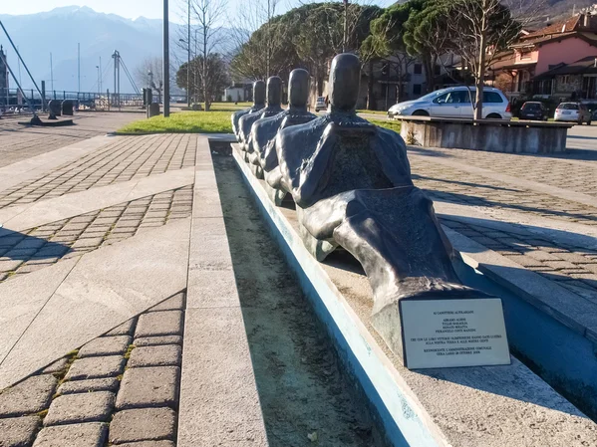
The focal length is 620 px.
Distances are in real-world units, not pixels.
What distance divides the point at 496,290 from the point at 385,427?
6.17ft

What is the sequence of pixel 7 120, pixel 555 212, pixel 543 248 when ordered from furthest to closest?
pixel 7 120
pixel 555 212
pixel 543 248

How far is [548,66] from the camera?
146ft

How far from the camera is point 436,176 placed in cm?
1023

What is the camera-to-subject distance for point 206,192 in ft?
25.0

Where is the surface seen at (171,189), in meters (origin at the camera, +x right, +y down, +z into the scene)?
(-1.69, -0.45, 8.23)

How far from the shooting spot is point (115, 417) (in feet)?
8.52

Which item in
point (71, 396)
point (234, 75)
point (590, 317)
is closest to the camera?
point (71, 396)

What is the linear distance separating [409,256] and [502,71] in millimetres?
47702

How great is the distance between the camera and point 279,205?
6055mm

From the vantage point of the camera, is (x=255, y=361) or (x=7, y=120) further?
(x=7, y=120)

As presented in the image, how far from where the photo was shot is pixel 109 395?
2800 mm

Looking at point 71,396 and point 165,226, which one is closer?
point 71,396

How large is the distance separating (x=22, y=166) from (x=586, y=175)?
9.99m

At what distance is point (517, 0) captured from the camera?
90.8ft

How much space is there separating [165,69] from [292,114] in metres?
20.6

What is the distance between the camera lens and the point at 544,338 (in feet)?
12.5

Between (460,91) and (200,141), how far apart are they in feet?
31.9

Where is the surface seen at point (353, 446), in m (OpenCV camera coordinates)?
(0.26, 1.04, 2.88)

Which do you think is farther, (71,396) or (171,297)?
(171,297)

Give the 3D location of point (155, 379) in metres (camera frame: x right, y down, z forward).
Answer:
(-0.67, 0.74, 2.92)

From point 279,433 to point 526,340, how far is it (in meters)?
1.91

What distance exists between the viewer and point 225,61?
62881mm
